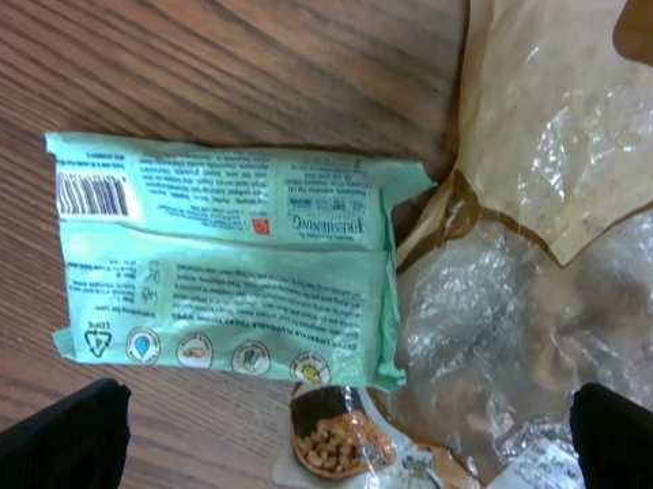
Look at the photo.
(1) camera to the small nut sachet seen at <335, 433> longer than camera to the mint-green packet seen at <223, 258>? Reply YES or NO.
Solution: YES
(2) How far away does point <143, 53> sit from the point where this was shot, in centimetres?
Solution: Approximately 14.9 cm
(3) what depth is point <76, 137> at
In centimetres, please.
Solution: Approximately 14.8 cm
